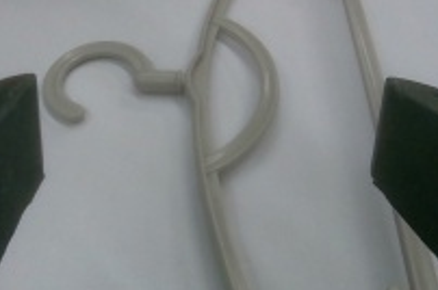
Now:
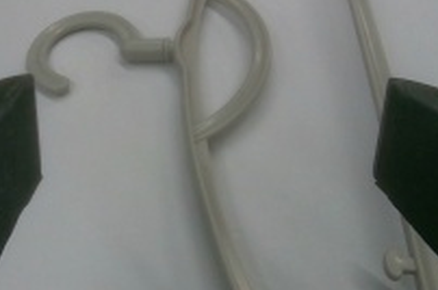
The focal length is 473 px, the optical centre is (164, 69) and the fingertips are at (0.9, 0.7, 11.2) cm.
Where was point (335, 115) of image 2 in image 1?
[339, 151]
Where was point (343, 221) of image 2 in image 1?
[347, 256]
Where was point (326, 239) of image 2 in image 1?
[331, 273]
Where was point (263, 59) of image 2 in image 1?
[271, 93]
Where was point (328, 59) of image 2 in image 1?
[333, 95]
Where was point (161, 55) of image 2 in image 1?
[173, 86]
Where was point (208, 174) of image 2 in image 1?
[218, 206]
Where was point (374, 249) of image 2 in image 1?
[377, 285]
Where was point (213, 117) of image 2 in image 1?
[223, 150]
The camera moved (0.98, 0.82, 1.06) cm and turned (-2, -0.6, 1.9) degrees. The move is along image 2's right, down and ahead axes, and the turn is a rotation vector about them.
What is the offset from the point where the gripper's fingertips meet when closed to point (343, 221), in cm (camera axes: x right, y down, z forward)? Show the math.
Same point in image 1: (347, 256)
Lens distortion: small
Without the rotation = (347, 256) rotated by (2, 0.6, -1.9) degrees = (356, 232)
Parallax in x = 356 - 343 = 13 px
Pixels from centre = 356 - 164 = 192 px
Depth = (focal length * move right - pixels from centre * move ahead) / parallax = (473 * 0.98 - 192 * 1.06) / 13 = (463.54 - 203.52) / 13 = 260.02 / 13 = 20.0 cm
Right of the camera = (x - centre x) * depth / focal length = (343 - 164) * 20.0 / 473 = 7.6 cm
Down from the camera = (y - centre y) * depth / focal length = (221 - 69) * 20.0 / 473 = 6.4 cm
From the fingertips = (right, down, depth) - fingertips = (7.6, 6.4, 20.0) - (0.9, 0.7, 11.2) = (6.7, 5.7, 8.8) cm
Would the fingertips close on that exact spot? no
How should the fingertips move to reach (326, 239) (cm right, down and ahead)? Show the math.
Same point in image 1: (331, 273)
Lens distortion: small
Without the rotation = (331, 273) rotated by (2, 0.6, -1.9) degrees = (341, 249)
Parallax in x = 341 - 326 = 15 px
Pixels from centre = 341 - 164 = 177 px
Depth = (focal length * move right - pixels from centre * move ahead) / parallax = (473 * 0.98 - 177 * 1.06) / 15 = (463.54 - 187.62) / 15 = 275.92 / 15 = 18.4 cm
Right of the camera = (x - centre x) * depth / focal length = (326 - 164) * 18.4 / 473 = 6.3 cm
Down from the camera = (y - centre y) * depth / focal length = (239 - 69) * 18.4 / 473 = 6.6 cm
From the fingertips = (right, down, depth) - fingertips = (6.3, 6.6, 18.4) - (0.9, 0.7, 11.2) = (5.4, 5.9, 7.2) cm
Would the fingertips close on that exact spot? no
